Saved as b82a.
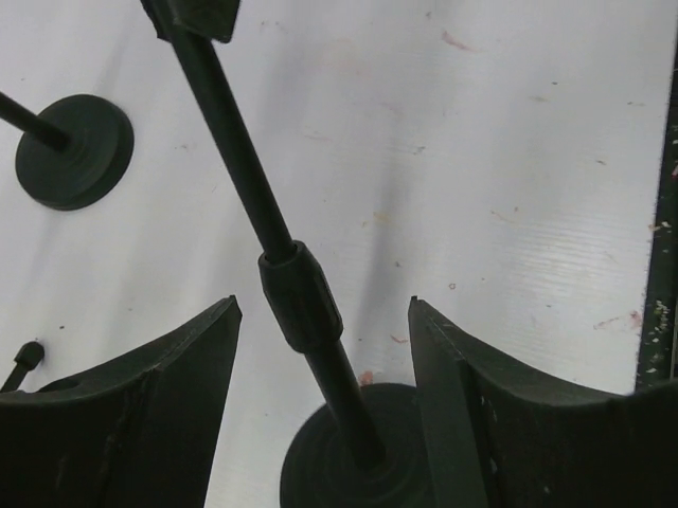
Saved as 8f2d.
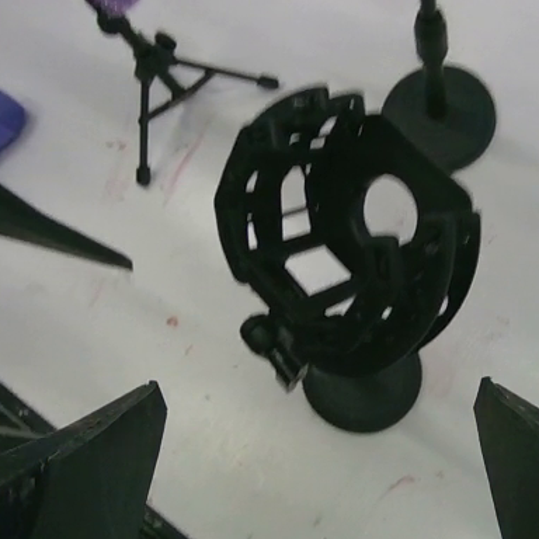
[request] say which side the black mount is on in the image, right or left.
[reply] right
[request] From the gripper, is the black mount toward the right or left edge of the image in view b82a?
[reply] left
